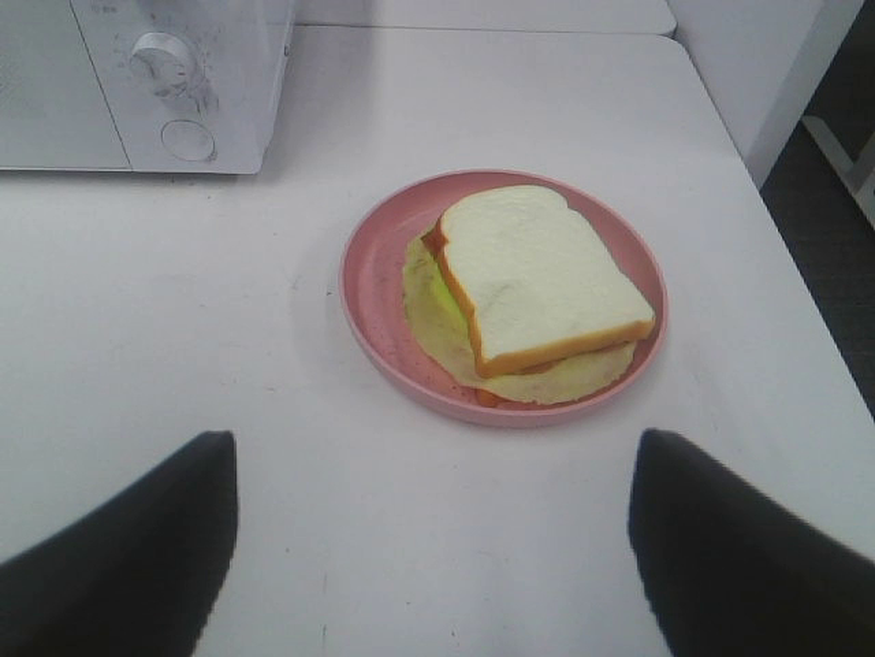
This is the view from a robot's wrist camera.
Which one is closer to the fingertips here, the microwave at 149,82 or the plate at 376,294? Answer: The plate
